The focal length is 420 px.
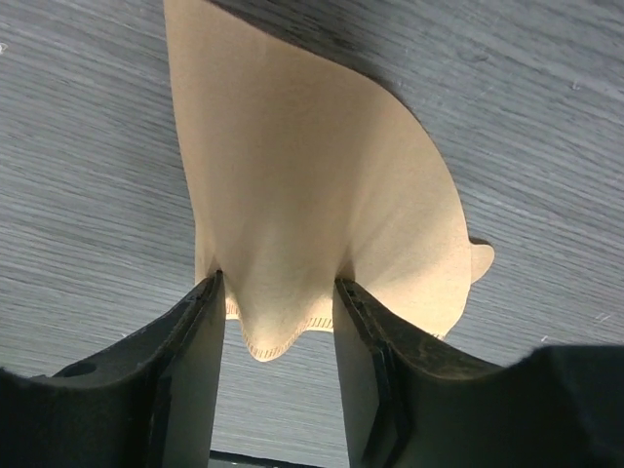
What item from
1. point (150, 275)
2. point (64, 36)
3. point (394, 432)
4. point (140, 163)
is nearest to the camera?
point (394, 432)

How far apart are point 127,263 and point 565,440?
13.4cm

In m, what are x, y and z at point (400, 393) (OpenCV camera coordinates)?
(0.014, 0.025, 0.066)

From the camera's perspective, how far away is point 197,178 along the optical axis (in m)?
0.12

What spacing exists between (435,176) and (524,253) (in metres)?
0.05

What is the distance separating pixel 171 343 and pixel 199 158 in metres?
0.05

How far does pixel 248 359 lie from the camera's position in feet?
0.60

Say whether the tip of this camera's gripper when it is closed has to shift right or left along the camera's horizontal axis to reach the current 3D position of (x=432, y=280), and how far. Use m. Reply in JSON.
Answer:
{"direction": "right", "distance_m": 0.052}

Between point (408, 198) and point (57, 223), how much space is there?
0.11m

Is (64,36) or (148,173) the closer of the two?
(64,36)

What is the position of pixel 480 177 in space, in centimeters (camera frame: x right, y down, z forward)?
(4.6, -1.6, 11.9)

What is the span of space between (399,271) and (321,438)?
146 mm

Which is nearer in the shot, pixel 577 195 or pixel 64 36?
pixel 64 36

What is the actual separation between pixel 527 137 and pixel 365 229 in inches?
1.95

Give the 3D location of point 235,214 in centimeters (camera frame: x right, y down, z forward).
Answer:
(-2.3, -0.6, 12.3)

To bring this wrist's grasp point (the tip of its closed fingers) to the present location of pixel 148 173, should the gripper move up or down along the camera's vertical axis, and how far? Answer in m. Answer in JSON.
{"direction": "up", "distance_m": 0.036}

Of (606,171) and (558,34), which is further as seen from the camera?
(606,171)

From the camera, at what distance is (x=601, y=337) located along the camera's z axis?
0.17 meters

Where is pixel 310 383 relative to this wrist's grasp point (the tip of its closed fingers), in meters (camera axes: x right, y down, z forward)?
(0.010, 0.051, 0.048)

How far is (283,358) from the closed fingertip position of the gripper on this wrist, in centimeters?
4.8

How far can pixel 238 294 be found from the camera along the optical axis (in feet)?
0.48

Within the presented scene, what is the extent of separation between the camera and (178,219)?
12.6 centimetres

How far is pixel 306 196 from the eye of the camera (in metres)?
0.12

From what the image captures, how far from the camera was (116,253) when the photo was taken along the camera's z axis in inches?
5.33

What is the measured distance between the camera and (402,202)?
0.12 meters

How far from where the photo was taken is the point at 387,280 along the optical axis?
0.15 m

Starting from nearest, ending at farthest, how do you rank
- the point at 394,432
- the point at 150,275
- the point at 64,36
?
the point at 394,432, the point at 64,36, the point at 150,275
